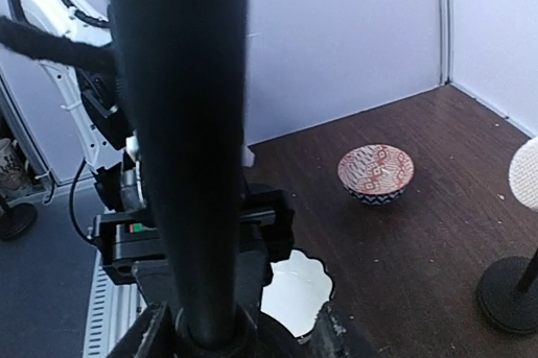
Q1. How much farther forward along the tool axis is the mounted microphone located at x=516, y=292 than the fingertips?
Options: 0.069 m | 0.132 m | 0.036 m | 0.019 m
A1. 0.132 m

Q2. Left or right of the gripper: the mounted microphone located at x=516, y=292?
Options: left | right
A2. right

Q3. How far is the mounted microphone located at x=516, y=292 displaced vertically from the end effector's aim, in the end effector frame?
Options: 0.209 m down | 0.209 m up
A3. 0.209 m down

